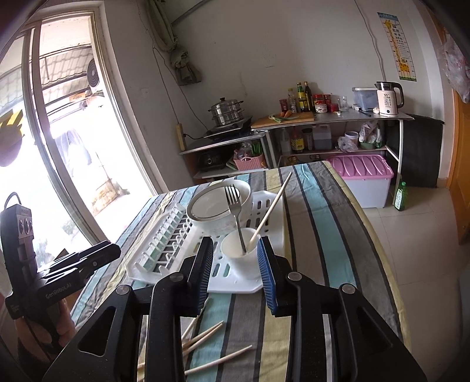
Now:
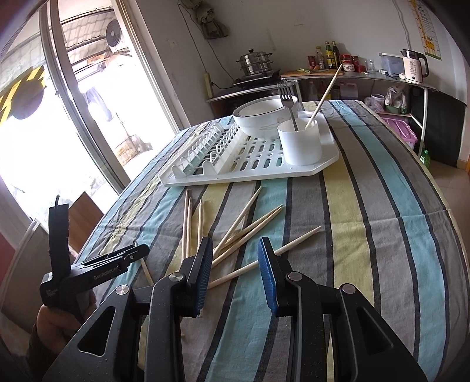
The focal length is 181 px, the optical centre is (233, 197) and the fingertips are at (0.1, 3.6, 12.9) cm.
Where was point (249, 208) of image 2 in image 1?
[196, 322]
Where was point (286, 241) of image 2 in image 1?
[223, 354]
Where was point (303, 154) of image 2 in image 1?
[245, 272]
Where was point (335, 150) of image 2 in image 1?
[284, 253]
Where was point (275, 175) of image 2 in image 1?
[220, 291]
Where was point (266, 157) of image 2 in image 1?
[216, 262]
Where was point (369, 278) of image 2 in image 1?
out of view
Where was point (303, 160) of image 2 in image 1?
[246, 276]
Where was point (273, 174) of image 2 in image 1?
[217, 291]
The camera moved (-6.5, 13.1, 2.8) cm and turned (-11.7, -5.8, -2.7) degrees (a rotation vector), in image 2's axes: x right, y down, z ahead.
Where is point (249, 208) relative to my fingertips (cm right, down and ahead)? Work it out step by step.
Match in image 1: (196, 322)
Lens distortion: too large to triangulate
Depth by eye ≈ 25.9 cm
Right of the camera = (x - centre x) × depth / focal length = (249 - 233) × 25.9 / 181 = 2.3 cm
Down from the camera = (y - centre y) × depth / focal length = (208 - 197) × 25.9 / 181 = 1.6 cm
Offset = (right, down, depth) - fingertips = (2.3, 1.6, 25.9) - (0.1, 3.6, 12.9) = (2.2, -2.0, 13.0) cm
Is that point where the fingertips would close? no
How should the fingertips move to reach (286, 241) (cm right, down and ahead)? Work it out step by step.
Match in image 1: (223, 354)
Lens distortion: too large to triangulate
Depth by eye ≈ 20.0 cm
Right of the camera ≈ 6.2 cm
Down from the camera ≈ 5.1 cm
Offset = (right, down, depth) - fingertips = (6.2, 5.1, 20.0) - (0.1, 3.6, 12.9) = (6.1, 1.5, 7.1) cm
Is that point where the fingertips would close? no
